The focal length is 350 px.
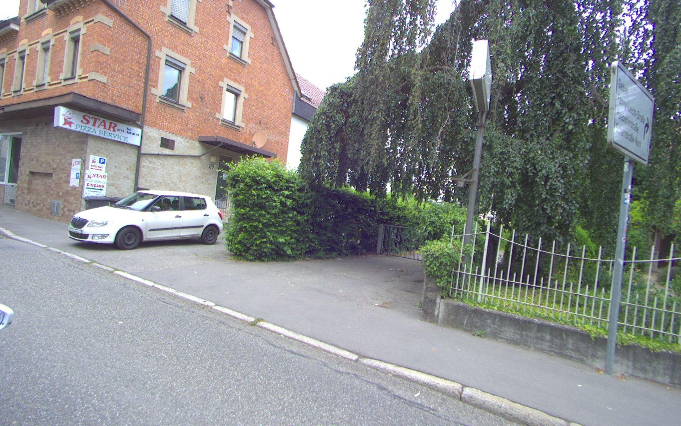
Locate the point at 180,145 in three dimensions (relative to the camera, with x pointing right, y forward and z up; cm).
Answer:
(-663, 1438, 307)

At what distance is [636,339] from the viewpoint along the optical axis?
4260mm

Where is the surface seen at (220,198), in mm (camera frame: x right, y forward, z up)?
(-5814, 16702, 1080)

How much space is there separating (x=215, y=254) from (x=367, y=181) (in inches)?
233

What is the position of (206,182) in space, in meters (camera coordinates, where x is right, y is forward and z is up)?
(-6.04, 15.68, 1.72)

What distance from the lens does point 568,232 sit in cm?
747

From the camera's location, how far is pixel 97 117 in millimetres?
11704

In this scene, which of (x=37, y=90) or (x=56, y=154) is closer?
(x=56, y=154)

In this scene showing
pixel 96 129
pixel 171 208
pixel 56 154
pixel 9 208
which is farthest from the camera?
pixel 9 208

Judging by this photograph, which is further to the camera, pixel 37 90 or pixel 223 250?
pixel 37 90

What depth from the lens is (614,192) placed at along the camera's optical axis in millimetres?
8259

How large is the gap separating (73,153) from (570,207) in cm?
1480

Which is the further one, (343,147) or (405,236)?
(405,236)

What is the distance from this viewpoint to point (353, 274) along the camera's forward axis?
8.76m

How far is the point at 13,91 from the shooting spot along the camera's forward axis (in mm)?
15304

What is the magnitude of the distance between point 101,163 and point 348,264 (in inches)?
359

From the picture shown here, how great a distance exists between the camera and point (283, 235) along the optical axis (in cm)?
943

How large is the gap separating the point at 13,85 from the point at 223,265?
15.2 metres

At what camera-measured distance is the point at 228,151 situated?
16.5 meters

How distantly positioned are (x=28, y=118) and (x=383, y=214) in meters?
14.7

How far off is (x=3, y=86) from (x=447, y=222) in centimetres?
2067

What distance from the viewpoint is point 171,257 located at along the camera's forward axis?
328 inches

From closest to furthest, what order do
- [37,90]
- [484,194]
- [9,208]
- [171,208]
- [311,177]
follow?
1. [484,194]
2. [311,177]
3. [171,208]
4. [37,90]
5. [9,208]
